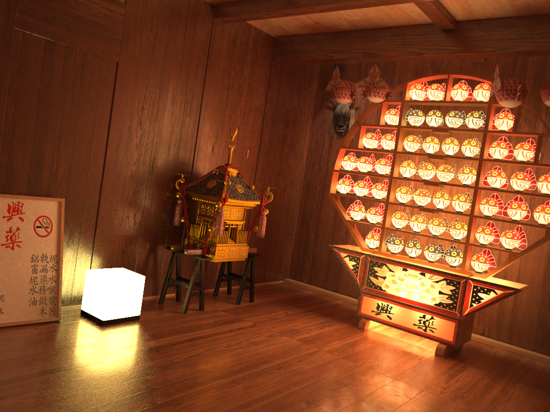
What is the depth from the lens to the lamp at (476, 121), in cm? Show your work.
Edge pixels: (465, 118), (485, 118)
Physical size across the view ≈ 16.0 cm
Size in the image = 485 − 465 = 20 px
Focal length ≈ 470 px
Distance = focal length × physical size ÷ size in the image = 470 × 16.0 ÷ 20 = 376.0 cm
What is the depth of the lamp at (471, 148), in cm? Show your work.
Edge pixels: (461, 147), (480, 147)
Physical size across the view ≈ 15.4 cm
Size in the image = 480 − 461 = 19 px
Distance = focal length × physical size ÷ size in the image = 470 × 15.4 ÷ 19 = 380.9 cm
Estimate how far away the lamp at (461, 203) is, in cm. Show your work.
Edge pixels: (451, 202), (471, 202)
Physical size across the view ≈ 16.0 cm
Size in the image = 471 − 451 = 20 px
Distance = focal length × physical size ÷ size in the image = 470 × 16.0 ÷ 20 = 376.0 cm
